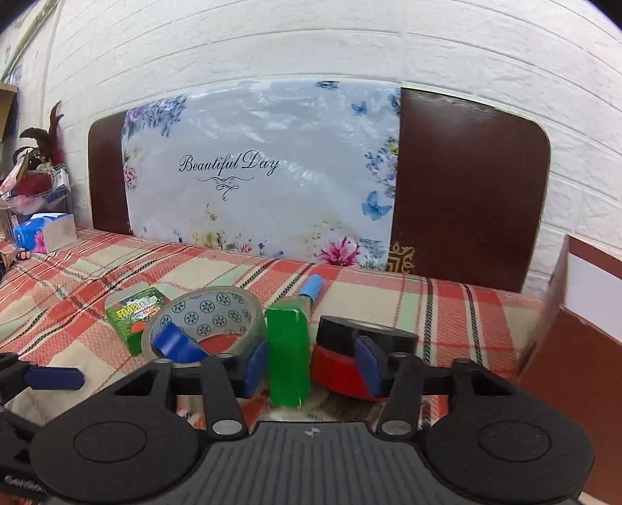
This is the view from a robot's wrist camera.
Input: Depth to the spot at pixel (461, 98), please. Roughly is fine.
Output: 26 centimeters.
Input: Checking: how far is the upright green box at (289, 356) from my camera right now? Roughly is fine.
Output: 15 centimeters.
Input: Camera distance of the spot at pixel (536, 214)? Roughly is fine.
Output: 28 centimeters.
